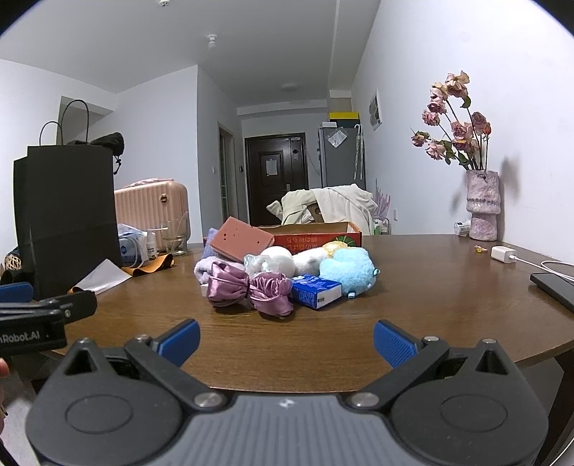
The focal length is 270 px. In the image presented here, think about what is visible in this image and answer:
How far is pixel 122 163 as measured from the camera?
9.457 ft

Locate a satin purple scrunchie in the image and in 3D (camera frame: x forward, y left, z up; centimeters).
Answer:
[249, 289], at (34.9, 5.0, -4.0)

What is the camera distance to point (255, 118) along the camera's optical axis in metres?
4.685

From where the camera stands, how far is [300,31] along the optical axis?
203.4 centimetres

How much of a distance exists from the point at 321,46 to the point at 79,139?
143.93 inches

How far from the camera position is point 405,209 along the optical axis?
5.906 ft

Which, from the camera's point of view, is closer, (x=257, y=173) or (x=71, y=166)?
(x=71, y=166)

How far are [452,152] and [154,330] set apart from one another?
39.67 inches

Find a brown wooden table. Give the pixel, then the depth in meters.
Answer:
(413, 287), 0.388 meters

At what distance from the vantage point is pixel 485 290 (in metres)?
0.339

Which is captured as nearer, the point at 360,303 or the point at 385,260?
the point at 360,303

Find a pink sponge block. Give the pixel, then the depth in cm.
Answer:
[240,244], 47.0 cm

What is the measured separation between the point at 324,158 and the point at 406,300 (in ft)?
10.287

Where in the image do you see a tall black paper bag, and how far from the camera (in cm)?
(68,208), 42.0 cm

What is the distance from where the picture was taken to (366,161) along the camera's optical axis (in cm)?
301.2

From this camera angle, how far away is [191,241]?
3.075m

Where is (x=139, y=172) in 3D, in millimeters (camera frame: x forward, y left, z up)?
(2899, 1890, 1097)

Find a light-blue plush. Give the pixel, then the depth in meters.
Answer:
(346, 269), 0.379 meters

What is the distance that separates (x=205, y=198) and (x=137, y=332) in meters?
3.081

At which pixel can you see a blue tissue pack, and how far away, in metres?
[316,290], 0.337 metres

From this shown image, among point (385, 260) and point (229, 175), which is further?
point (229, 175)

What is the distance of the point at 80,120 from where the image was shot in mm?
2729

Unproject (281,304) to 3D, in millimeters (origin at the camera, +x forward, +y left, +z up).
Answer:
(317, 8, -54)
